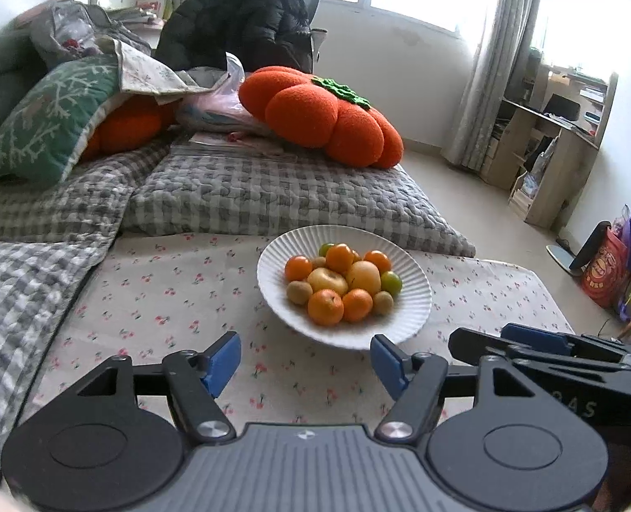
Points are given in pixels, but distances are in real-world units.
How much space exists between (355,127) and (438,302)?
1.084 feet

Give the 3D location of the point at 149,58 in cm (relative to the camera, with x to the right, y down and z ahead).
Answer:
(-35.2, -43.3, 49.8)

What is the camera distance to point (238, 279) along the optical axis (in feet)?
1.292

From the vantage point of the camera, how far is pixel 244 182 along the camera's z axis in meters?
0.468

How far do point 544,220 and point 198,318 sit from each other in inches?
86.54

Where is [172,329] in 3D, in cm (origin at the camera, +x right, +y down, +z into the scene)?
(-15.9, 8.1, 31.5)

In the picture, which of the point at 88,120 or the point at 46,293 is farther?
the point at 88,120

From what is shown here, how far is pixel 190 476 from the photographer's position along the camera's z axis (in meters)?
0.042

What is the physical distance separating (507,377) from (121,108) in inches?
26.95

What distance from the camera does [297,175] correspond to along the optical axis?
0.514m

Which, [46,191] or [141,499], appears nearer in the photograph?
[141,499]

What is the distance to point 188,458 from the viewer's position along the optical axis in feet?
0.156

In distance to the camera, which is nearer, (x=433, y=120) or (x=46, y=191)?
(x=46, y=191)

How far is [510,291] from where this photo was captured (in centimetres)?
47.6

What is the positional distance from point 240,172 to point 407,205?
28.6 cm

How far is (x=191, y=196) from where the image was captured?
43.3 cm

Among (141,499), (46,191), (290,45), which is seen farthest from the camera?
(290,45)

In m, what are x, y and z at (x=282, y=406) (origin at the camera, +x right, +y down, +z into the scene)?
(-0.030, 0.143, 0.268)

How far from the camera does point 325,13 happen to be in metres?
1.764

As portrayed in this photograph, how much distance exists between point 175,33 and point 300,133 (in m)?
0.859

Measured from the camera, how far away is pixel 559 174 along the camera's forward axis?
4.843 ft

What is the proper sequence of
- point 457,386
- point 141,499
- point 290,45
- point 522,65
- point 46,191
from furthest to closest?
1. point 522,65
2. point 290,45
3. point 46,191
4. point 457,386
5. point 141,499

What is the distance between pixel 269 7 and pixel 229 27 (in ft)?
0.620
